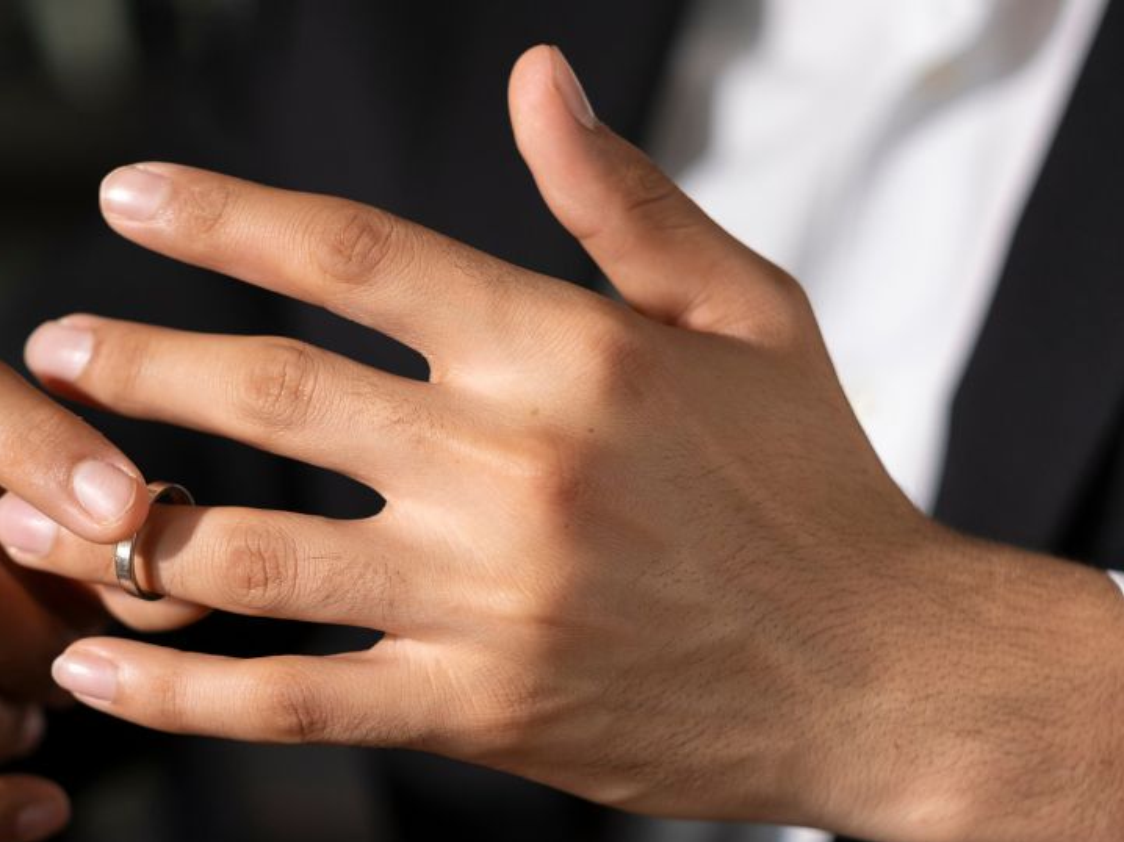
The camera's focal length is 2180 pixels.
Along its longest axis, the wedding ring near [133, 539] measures two centimetres.
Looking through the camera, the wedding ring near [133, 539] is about thirty-six centimetres away.
